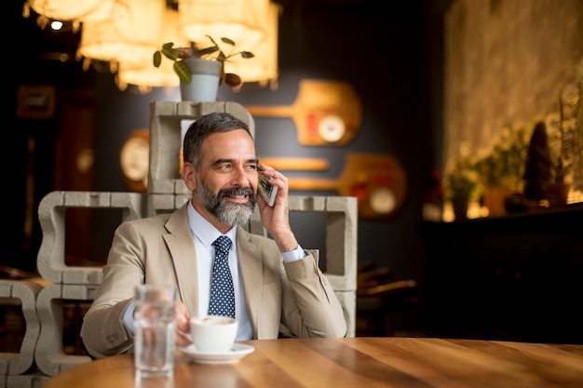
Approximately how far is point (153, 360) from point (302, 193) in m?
6.94

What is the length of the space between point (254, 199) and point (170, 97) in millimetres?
5992

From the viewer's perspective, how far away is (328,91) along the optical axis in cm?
848

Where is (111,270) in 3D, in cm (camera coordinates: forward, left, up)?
(232, 54, -23)

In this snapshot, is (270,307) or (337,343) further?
(270,307)

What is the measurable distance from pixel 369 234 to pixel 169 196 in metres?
5.30

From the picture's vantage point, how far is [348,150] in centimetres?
845

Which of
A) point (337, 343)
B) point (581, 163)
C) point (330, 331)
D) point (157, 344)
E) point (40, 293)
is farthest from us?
point (581, 163)

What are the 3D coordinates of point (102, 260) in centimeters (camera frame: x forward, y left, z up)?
(821, 198, -71)

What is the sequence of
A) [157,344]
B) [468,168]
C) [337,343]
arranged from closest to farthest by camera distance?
[157,344], [337,343], [468,168]

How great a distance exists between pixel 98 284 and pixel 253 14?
9.23 ft

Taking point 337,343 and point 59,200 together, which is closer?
point 337,343

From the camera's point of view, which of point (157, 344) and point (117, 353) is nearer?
point (157, 344)

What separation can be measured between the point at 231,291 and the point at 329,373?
0.99 m

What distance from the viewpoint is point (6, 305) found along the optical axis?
16.0 ft

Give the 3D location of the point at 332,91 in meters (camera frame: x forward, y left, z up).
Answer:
(8.48, -0.44, 1.11)

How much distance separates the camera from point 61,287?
3229 millimetres

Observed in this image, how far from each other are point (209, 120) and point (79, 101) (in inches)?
364

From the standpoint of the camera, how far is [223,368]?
60.8 inches

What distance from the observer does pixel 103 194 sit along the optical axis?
3.24 metres

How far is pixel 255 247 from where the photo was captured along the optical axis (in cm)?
259

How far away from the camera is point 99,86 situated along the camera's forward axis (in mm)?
8570

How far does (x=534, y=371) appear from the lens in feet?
5.26
